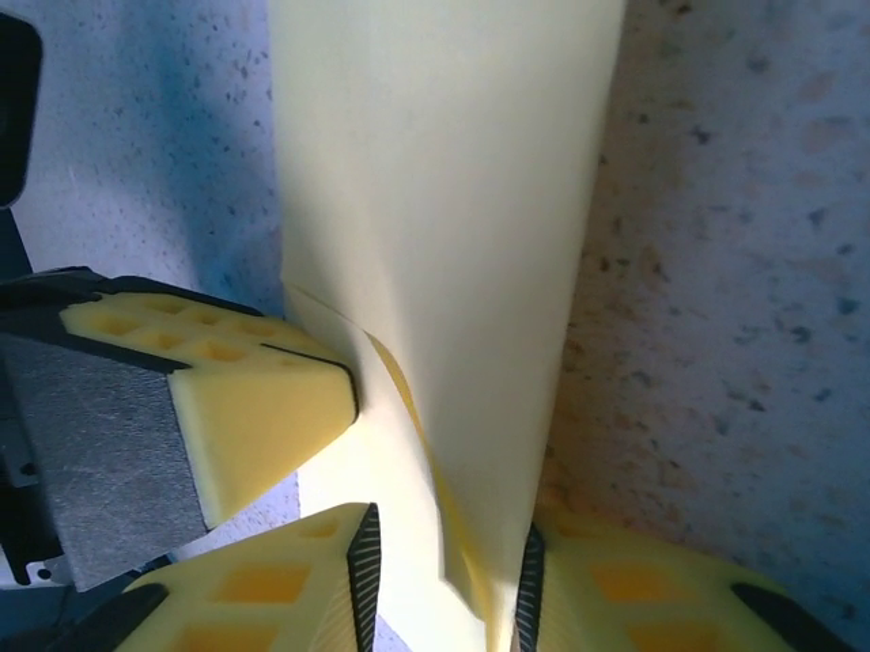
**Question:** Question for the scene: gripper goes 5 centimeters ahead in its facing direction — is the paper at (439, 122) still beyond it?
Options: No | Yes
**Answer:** No

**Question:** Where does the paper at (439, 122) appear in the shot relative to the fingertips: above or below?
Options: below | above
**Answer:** above

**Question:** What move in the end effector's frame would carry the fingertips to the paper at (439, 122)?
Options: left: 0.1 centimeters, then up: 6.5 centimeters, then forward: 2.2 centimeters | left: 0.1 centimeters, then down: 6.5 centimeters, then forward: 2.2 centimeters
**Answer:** left: 0.1 centimeters, then up: 6.5 centimeters, then forward: 2.2 centimeters

